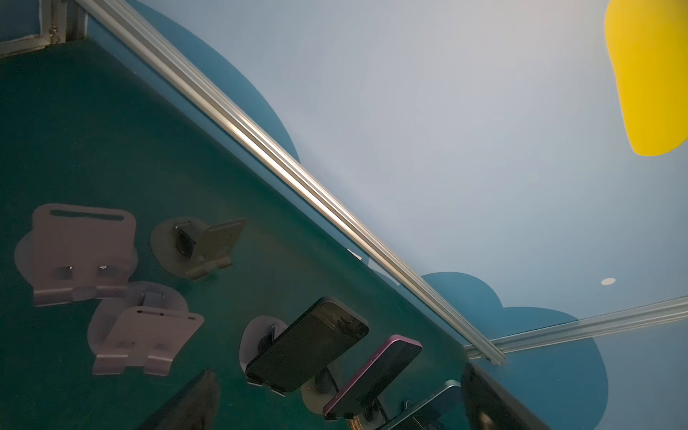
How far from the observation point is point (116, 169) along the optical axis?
11.98 inches

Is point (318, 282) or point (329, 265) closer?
point (318, 282)

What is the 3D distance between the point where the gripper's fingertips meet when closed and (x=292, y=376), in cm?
22.1

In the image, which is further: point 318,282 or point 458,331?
point 458,331

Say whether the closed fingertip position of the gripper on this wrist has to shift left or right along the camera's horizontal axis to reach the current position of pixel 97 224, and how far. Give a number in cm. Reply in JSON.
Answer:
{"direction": "left", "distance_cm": 19.5}

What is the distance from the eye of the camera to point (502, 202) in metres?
0.455

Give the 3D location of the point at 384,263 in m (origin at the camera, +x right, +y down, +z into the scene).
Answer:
(0.100, 0.052, 0.529)

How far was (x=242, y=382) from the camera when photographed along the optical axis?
0.303 m

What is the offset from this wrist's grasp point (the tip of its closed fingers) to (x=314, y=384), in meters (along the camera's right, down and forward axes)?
(-0.036, 0.157, 0.273)

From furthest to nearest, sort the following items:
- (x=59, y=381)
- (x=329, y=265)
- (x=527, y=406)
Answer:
(x=527, y=406) → (x=329, y=265) → (x=59, y=381)

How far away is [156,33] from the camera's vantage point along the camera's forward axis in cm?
32.7

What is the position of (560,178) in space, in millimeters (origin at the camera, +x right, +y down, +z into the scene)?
(379, -95, 409)

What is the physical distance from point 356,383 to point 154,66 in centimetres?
47.0

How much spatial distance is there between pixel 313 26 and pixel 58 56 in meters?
0.331

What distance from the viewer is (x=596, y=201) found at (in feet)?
1.402

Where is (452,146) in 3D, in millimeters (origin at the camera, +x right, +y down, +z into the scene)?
(189, -142, 398)

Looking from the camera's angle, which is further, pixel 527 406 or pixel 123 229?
pixel 527 406

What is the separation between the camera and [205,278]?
32.5 centimetres

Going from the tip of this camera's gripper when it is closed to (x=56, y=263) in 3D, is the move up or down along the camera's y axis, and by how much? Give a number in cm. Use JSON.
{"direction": "up", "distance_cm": 3.4}

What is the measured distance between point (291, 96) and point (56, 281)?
1.121ft

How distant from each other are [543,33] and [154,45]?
1.607 ft

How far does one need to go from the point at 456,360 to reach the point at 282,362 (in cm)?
67.2

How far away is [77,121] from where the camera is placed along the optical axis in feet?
0.973

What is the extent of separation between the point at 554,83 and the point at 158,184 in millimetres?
555

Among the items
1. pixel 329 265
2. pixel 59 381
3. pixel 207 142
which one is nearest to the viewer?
pixel 59 381

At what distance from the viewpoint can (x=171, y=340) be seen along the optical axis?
226 mm

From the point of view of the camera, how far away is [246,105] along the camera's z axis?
396mm
